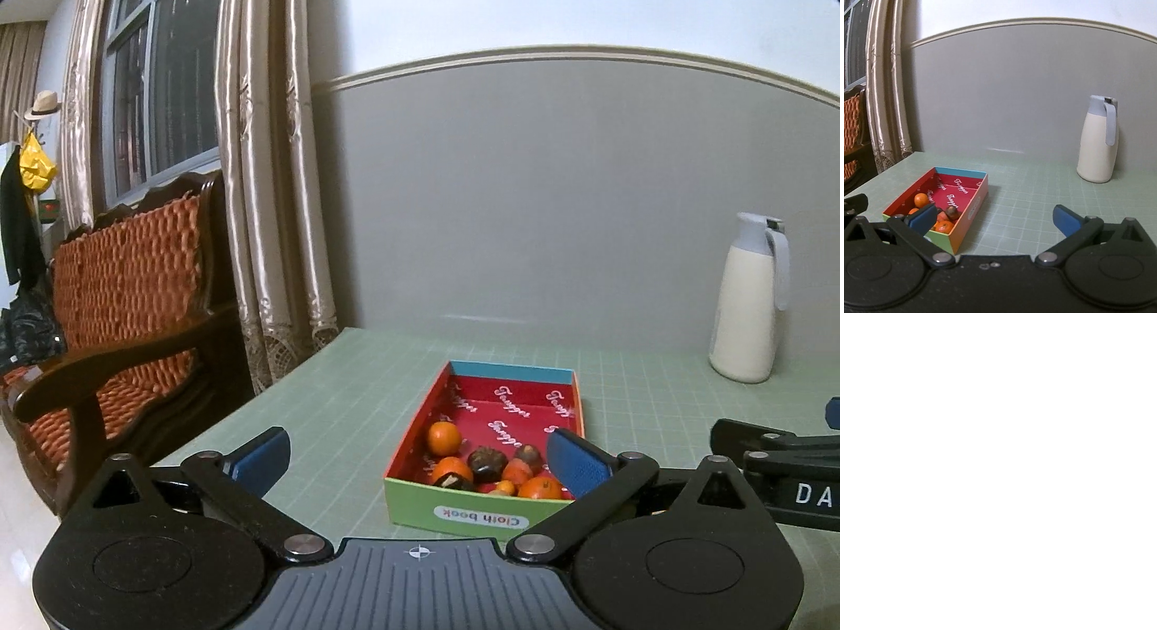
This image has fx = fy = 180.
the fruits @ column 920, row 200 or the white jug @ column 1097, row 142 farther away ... white jug
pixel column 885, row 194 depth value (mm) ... 464
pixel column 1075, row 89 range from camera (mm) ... 562
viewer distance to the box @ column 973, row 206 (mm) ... 383
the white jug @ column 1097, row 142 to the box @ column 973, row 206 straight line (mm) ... 389
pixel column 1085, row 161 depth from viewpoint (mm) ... 522
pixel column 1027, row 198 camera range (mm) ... 467
